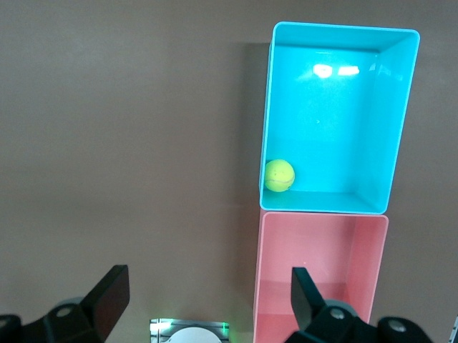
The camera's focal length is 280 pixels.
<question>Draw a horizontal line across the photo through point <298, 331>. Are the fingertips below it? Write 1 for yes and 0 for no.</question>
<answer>0</answer>
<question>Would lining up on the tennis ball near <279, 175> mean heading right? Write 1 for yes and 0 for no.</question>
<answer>1</answer>
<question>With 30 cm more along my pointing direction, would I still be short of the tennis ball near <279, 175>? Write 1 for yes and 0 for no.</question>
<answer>1</answer>
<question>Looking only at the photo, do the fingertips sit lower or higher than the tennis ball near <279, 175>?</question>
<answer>lower</answer>
